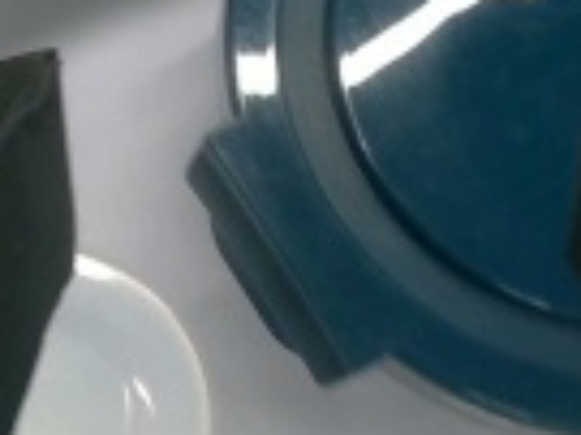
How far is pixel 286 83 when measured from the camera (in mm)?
175

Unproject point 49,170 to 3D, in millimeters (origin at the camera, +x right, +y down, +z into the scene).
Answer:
(-27, -5, 102)

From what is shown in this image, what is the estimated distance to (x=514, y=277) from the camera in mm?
169

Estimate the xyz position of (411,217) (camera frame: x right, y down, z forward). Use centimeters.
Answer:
(2.1, 0.0, 16.9)

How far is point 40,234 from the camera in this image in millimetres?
100

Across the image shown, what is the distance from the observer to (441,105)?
177mm

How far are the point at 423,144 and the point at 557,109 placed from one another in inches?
1.13

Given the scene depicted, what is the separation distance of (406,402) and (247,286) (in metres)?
0.07

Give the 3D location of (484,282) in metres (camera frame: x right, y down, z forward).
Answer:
(0.034, 0.011, 0.168)

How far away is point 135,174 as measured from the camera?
234 mm

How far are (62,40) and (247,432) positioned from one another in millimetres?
110

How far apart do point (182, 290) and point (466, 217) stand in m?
0.08

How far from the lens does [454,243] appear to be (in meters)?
0.17

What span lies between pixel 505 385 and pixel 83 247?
10.9 cm

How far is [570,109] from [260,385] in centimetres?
9.6

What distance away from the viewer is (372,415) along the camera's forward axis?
0.746ft

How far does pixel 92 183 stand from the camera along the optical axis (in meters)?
0.23

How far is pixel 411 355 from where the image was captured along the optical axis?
0.537 ft
